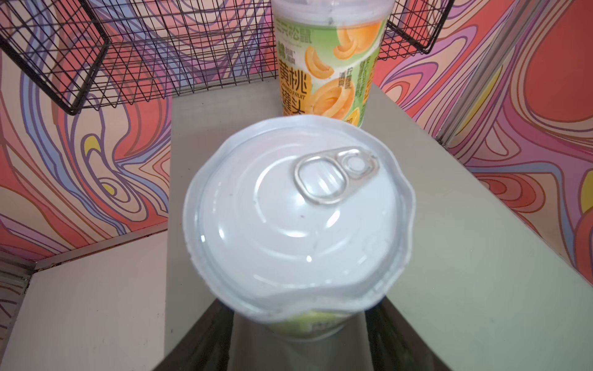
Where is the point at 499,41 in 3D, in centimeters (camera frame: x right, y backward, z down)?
(48.6, -50.0, -31.6)

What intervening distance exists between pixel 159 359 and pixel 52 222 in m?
0.357

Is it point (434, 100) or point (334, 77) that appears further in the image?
point (434, 100)

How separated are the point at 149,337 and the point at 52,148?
356 mm

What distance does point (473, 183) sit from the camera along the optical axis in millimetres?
147

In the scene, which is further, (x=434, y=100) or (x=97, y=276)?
(x=434, y=100)

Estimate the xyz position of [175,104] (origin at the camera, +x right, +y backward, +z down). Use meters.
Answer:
(-0.123, -0.207, -0.072)

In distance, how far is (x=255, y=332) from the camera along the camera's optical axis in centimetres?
9.8

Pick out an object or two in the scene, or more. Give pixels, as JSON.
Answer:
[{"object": "green grape tin", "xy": [298, 218]}]

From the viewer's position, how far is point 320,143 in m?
0.087

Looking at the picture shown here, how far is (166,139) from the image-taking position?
16.16 inches

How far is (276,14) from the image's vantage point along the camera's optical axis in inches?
4.92

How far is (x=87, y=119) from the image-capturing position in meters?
0.341

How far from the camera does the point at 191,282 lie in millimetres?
113

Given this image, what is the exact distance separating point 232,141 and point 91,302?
22.85 inches

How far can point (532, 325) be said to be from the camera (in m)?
0.098

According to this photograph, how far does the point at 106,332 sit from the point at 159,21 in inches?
20.43

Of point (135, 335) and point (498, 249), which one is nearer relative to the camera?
point (498, 249)
